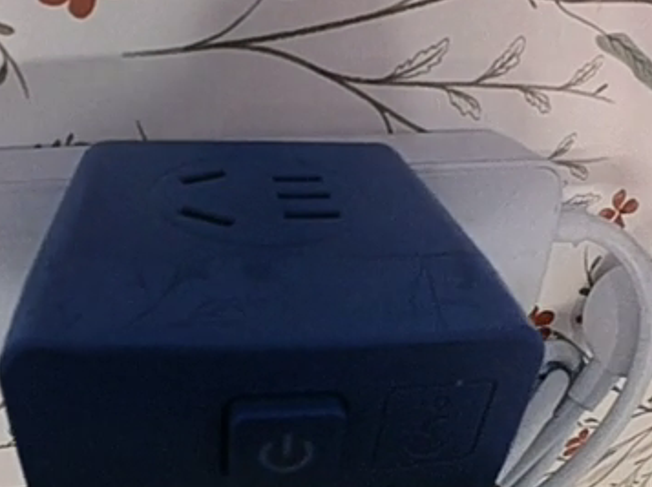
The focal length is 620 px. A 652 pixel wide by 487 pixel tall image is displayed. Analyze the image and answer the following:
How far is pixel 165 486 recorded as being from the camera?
65mm

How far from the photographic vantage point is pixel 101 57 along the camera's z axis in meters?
0.123

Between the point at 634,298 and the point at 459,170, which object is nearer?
the point at 459,170

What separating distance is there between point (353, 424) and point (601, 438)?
130 millimetres

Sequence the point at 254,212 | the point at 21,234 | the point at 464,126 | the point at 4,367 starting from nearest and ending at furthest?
the point at 4,367
the point at 254,212
the point at 21,234
the point at 464,126

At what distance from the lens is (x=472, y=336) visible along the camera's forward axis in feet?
0.214

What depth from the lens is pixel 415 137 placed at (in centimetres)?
14.8

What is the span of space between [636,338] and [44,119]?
0.167m

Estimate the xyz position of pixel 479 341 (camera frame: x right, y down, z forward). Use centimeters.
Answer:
(1.6, 1.1, 6.5)

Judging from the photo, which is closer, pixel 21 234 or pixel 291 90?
pixel 21 234

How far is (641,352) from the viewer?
0.531 ft

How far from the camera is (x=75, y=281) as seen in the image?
66 millimetres

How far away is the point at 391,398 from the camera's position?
6.6 cm

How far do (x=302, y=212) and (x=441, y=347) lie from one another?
0.032 m

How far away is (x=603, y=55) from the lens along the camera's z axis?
154mm

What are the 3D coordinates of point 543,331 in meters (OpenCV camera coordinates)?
(0.070, 0.029, 0.194)

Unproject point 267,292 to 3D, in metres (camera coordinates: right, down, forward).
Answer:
(-0.006, 0.005, 0.069)

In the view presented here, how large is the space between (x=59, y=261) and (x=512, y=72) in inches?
4.78

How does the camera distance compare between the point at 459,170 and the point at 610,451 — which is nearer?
the point at 459,170

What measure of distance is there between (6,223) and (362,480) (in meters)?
0.081

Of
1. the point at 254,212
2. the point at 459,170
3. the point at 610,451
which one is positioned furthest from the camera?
the point at 610,451

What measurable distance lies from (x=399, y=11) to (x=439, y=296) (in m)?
0.087

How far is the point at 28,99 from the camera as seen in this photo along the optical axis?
12.3 centimetres
